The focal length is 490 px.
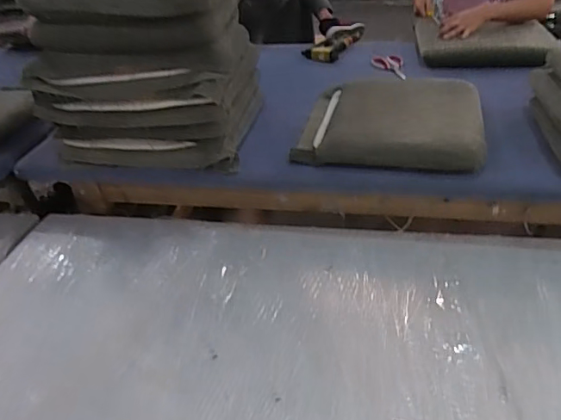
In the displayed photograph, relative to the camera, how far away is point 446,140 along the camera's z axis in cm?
110.6

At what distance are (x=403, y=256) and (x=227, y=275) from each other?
1.288 ft

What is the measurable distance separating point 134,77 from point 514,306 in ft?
3.009

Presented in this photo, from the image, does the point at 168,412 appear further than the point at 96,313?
No

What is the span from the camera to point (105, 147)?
120.2 centimetres

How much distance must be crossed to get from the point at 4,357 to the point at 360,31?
1777 millimetres

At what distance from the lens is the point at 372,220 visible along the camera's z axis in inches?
80.72

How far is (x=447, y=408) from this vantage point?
0.787m

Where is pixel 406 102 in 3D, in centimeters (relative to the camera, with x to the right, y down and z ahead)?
(32.9, -28.0, 127.7)

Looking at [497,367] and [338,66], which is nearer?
[497,367]

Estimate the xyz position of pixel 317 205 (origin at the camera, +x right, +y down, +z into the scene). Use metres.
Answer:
(0.093, -0.012, 1.228)

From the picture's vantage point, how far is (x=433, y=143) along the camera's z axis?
1.109m

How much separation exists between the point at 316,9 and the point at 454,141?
1383 millimetres

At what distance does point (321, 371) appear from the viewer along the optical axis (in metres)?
0.861

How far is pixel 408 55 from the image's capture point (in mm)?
1699

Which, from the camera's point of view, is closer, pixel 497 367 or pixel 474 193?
pixel 497 367

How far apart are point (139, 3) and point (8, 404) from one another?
807 millimetres

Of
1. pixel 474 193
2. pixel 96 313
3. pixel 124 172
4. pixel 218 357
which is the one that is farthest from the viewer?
pixel 124 172

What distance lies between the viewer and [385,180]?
3.867 ft

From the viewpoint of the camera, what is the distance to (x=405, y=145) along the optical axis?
3.707ft

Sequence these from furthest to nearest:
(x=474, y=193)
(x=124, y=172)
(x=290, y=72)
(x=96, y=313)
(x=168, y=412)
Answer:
(x=290, y=72), (x=124, y=172), (x=474, y=193), (x=96, y=313), (x=168, y=412)

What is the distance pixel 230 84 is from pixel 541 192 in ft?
2.419

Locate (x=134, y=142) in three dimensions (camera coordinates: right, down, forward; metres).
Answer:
(-0.355, -0.165, 1.190)
